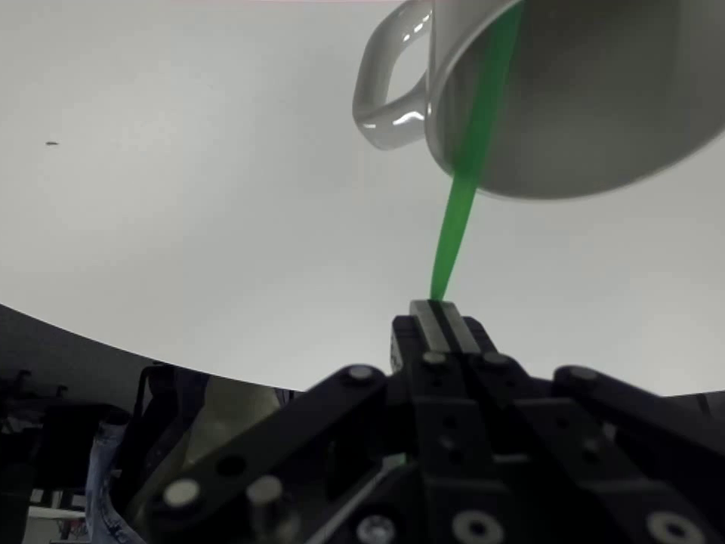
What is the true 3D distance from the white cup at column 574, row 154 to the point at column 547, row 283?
Roughly 30.0 cm.
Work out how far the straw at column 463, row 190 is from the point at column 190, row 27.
Roughly 16.0 cm.
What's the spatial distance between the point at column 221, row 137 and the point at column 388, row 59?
Roughly 15.0 cm.
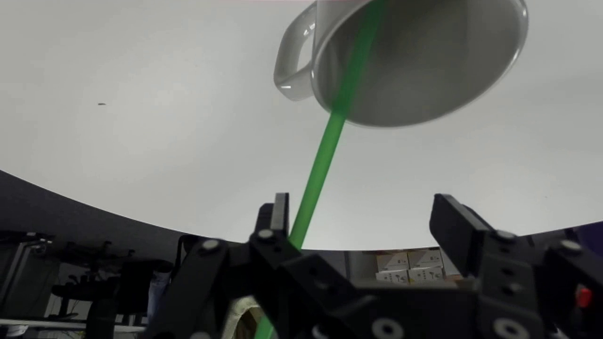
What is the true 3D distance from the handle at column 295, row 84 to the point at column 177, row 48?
Roughly 13.8 cm.
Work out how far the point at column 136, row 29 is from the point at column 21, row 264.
Roughly 432.7 cm.
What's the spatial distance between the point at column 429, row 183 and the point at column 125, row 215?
Roughly 50.7 cm.
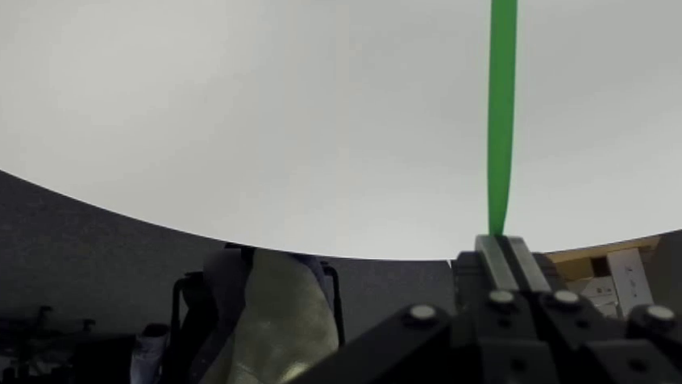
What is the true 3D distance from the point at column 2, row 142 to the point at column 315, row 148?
Roughly 26.2 cm.
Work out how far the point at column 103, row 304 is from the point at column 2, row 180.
Roughly 157.1 cm.
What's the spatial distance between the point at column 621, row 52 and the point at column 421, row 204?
Roughly 28.1 cm.
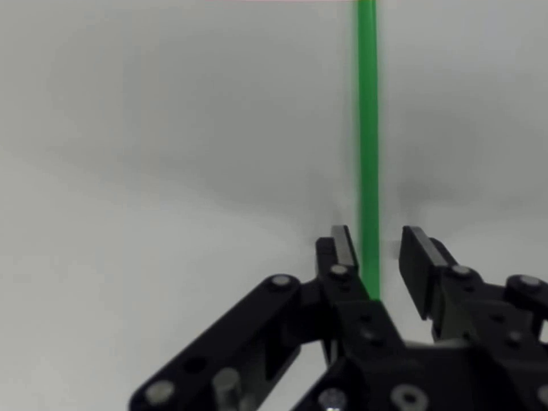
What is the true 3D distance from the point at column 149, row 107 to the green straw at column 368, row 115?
Roughly 9.3 cm.
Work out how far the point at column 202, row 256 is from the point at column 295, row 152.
Roughly 6.0 cm.
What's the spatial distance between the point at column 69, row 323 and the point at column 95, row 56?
Roughly 11.4 cm.
